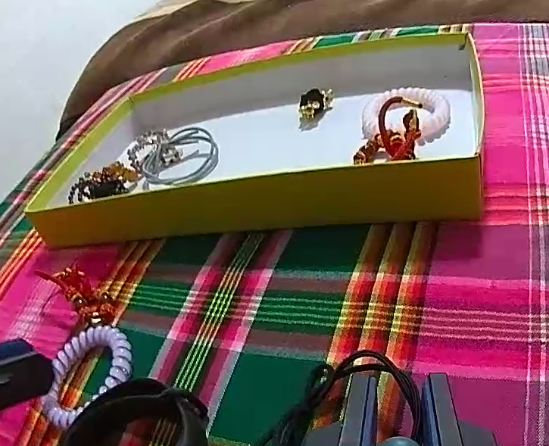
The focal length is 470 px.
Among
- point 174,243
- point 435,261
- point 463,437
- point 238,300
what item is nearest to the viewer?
point 463,437

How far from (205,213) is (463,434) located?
0.570 ft

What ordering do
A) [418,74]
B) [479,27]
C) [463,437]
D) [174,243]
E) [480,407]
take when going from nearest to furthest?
[463,437] < [480,407] < [174,243] < [418,74] < [479,27]

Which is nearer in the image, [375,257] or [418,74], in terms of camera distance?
[375,257]

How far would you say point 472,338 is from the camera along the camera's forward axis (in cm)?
14.5

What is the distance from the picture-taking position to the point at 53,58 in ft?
5.043

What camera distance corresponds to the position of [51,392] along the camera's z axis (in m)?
0.186

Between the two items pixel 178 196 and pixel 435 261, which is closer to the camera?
pixel 435 261

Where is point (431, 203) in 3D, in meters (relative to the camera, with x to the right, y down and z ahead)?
(0.065, -0.009, 0.188)

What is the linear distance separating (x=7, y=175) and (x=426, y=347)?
161.8cm

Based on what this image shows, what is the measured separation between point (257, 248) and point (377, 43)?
17.1 cm

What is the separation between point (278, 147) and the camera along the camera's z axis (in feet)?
0.931

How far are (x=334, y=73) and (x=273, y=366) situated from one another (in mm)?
219

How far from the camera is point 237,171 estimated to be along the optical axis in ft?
0.915

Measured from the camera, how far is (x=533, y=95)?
0.814ft

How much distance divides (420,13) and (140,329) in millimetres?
642

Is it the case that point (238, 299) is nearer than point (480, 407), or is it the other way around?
point (480, 407)

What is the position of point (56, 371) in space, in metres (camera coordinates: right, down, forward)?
(-0.108, 0.065, 0.198)

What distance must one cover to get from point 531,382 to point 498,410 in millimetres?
15

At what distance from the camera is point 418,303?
16.5 cm

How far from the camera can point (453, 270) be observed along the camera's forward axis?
0.170 metres

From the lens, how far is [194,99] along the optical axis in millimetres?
364

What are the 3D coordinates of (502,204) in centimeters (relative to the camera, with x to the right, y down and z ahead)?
(10.0, -1.0, 18.9)
